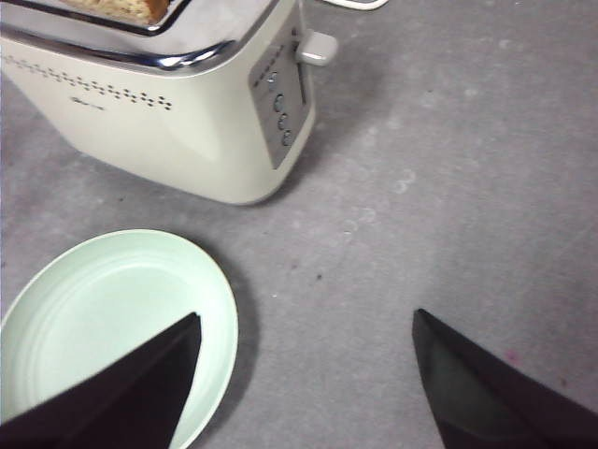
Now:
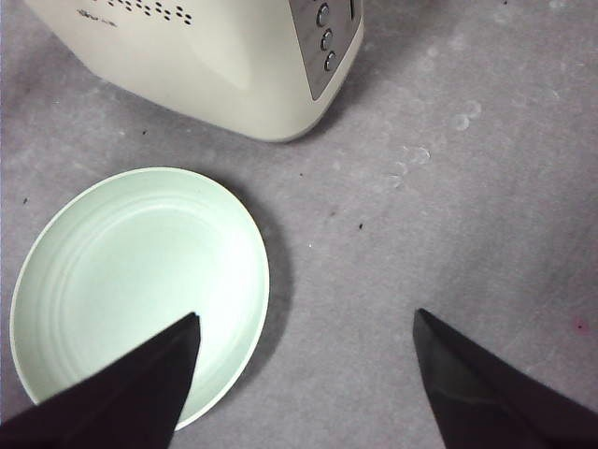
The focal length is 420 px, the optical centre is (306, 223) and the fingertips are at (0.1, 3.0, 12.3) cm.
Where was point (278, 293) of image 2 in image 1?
[246, 341]
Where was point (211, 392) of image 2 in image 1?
[183, 436]
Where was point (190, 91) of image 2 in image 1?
[166, 162]
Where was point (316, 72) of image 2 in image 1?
[275, 147]
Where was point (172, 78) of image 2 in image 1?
[150, 152]
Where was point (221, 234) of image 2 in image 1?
[193, 288]
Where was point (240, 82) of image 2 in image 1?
[210, 155]
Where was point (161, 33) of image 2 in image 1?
[143, 116]
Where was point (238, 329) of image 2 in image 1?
[209, 375]
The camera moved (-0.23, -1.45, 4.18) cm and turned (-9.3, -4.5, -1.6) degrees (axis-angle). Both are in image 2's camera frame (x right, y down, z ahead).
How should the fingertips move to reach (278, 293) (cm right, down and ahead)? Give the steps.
Same point in image 1: (246, 341)
Lens distortion: small
Corrected for the turn = (246, 341) rotated by (9.3, 4.5, 1.6) degrees = (279, 268)
Shift in y = 268 - 293 = -25 px
Pixels from centre = 268 - 223 = 45 px
Depth = (focal length * move down - pixels from centre * move ahead) / shift = (420 * (-1.45) - 45 * 4.18) / (-25) = (-609 - 188.1) / (-25) = -797.1 / (-25) = 31.9 cm
Right of the camera = (x - centre x) * depth / focal length = (278 - 306) * 31.9 / 420 = -2.1 cm
Down from the camera = (y - centre y) * depth / focal length = (293 - 223) * 31.9 / 420 = 5.3 cm
From the fingertips = (right, down, depth) - fingertips = (-2.1, 5.3, 31.9) - (0.1, 3.0, 12.3) = (-2.2, 2.3, 19.6) cm
If I closed now, would that point be between the fingertips? no
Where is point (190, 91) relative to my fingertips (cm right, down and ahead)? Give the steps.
Same point in image 1: (166, 162)
Lens distortion: small, but the shift is too small to rely on once the turn is undone
Depth by eye: about 30.7 cm
Right of the camera = (x - centre x) * depth / focal length = (190 - 306) * 30.7 / 420 = -8.5 cm
Down from the camera = (y - centre y) * depth / focal length = (91 - 223) * 30.7 / 420 = -9.6 cm
From the fingertips = (right, down, depth) - fingertips = (-8.5, -9.6, 30.7) - (0.1, 3.0, 12.3) = (-8.6, -12.6, 18.4) cm
If I closed now, would that point be between the fingertips? no
